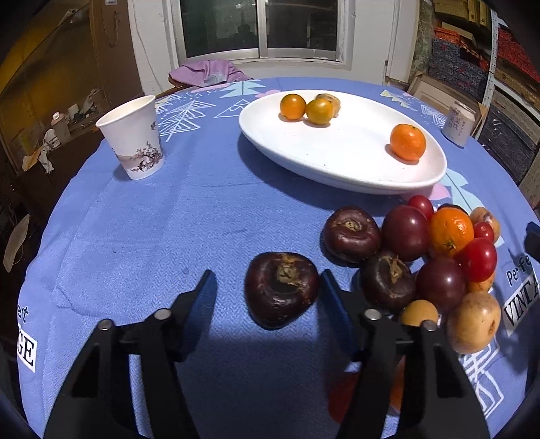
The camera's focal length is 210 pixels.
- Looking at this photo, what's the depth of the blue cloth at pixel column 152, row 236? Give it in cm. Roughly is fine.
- about 15 cm
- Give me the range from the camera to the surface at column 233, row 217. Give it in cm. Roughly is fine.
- about 16 cm
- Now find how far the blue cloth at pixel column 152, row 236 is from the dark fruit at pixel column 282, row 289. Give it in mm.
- about 115 mm
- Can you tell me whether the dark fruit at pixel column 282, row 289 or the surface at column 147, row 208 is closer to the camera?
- the dark fruit at pixel column 282, row 289
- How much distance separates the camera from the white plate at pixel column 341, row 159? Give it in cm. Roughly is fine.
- about 20 cm
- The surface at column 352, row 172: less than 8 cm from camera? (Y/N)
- N
